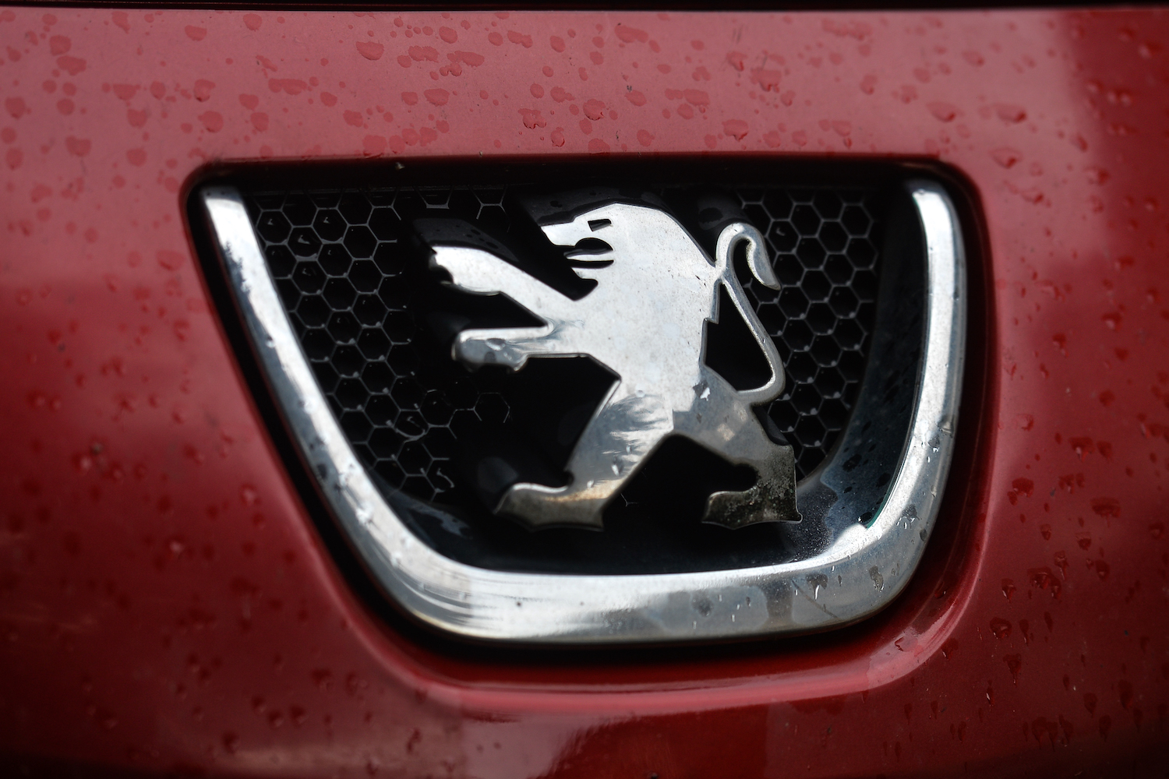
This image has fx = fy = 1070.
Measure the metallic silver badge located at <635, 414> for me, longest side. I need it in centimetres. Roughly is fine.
13 centimetres

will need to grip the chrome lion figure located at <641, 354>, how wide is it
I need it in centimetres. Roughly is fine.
7 centimetres

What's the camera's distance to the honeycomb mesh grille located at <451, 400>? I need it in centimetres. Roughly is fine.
21 centimetres

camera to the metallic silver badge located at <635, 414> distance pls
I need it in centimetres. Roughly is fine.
20 centimetres

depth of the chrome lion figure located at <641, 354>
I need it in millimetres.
199 millimetres

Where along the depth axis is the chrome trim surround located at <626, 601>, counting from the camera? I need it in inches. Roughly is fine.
8 inches

